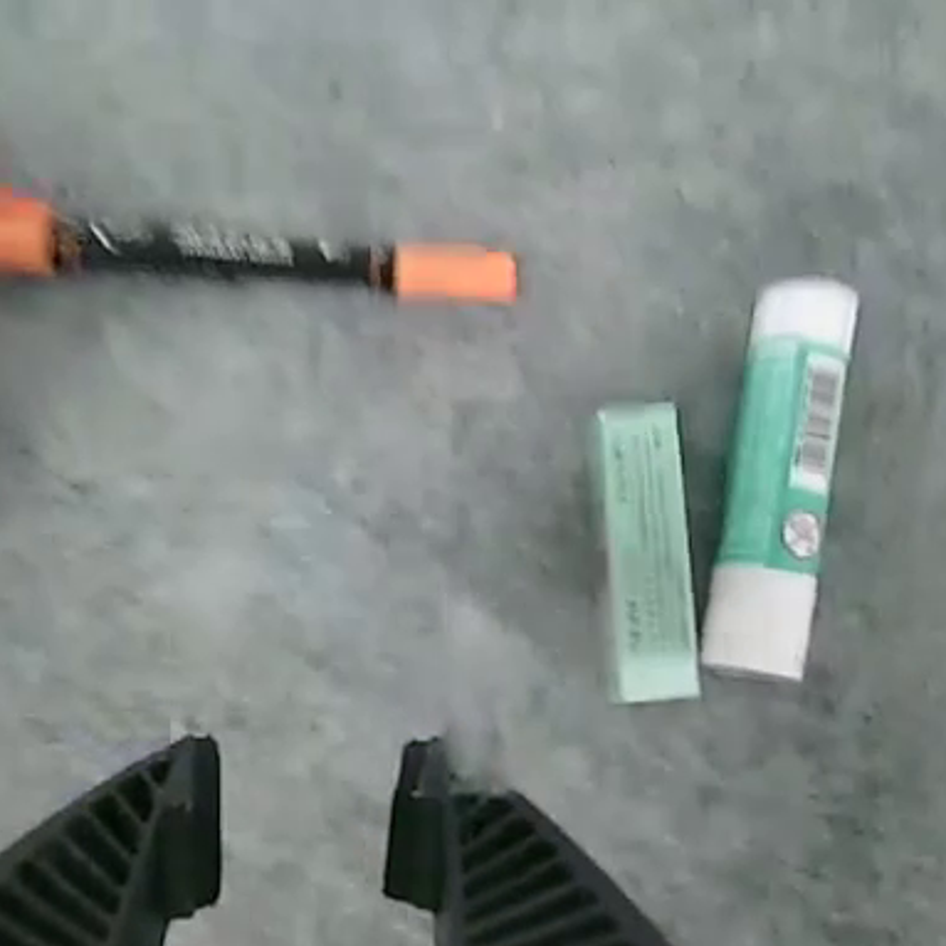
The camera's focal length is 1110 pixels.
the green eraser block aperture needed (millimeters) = 18
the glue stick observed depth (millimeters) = 230
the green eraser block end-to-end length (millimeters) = 63
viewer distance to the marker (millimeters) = 255
